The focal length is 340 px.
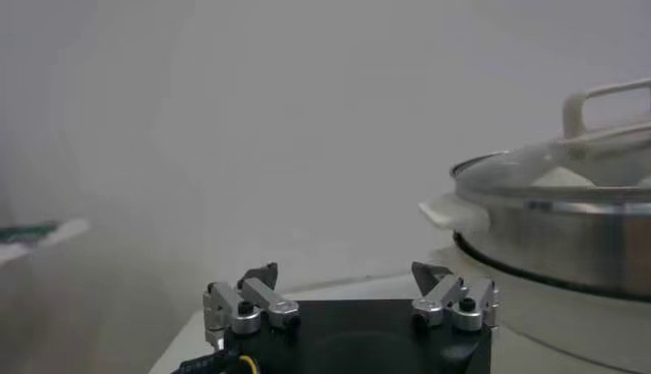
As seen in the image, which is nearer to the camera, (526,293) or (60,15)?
(526,293)

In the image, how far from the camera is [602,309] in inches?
8.59

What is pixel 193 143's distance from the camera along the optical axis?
590 millimetres

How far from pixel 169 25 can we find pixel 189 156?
0.718 feet

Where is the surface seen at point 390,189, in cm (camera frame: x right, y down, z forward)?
(11.0, -0.1, 60.2)

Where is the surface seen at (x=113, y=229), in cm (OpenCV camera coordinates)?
(-39.9, 7.2, 61.5)

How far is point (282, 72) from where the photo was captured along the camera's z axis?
568 mm

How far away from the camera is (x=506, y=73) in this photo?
0.563 meters

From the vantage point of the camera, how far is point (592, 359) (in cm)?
23.3

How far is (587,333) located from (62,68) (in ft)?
2.566

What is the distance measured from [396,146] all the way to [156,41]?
448 mm

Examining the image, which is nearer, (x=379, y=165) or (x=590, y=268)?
(x=590, y=268)

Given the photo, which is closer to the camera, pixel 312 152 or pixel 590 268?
pixel 590 268

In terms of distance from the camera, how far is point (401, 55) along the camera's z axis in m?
0.561

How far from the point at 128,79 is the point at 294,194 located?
34.7cm

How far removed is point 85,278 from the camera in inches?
24.73

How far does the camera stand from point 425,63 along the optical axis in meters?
0.563
